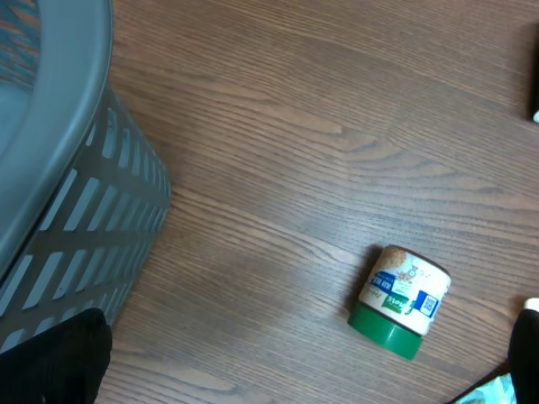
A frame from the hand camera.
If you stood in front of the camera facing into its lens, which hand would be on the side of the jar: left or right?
left

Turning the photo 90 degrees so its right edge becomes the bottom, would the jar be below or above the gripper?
below

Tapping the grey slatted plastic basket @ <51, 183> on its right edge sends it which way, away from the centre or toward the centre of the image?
away from the centre

